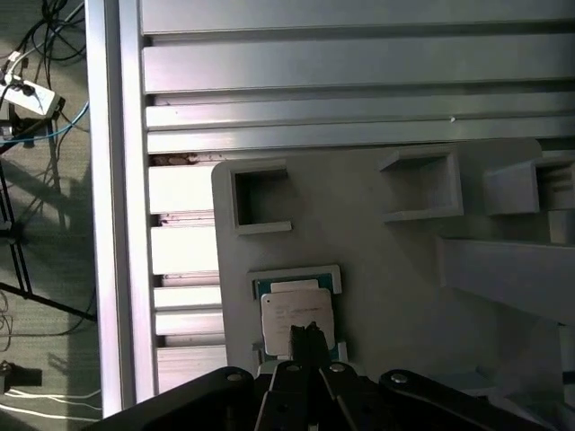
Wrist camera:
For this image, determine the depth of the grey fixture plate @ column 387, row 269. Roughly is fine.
23 centimeters.
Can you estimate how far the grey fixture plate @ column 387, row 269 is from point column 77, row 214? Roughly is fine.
109 centimeters.
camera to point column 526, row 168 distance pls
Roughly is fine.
20 centimeters.
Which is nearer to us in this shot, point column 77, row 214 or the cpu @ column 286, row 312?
The cpu @ column 286, row 312.
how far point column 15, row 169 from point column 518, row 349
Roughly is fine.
131 centimeters.
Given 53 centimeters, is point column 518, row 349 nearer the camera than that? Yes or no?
Yes.
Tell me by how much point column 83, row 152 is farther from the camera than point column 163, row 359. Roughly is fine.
84 centimeters.
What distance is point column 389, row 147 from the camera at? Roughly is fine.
23 centimeters.
